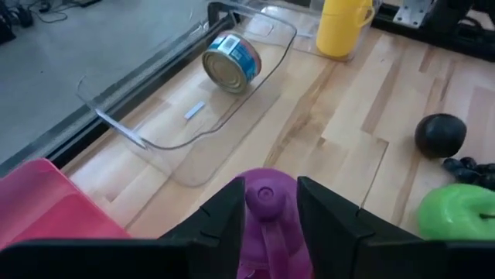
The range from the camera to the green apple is 23.4 centimeters.
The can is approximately 7.8 centimeters in width.
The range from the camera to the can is 34.5 centimeters.
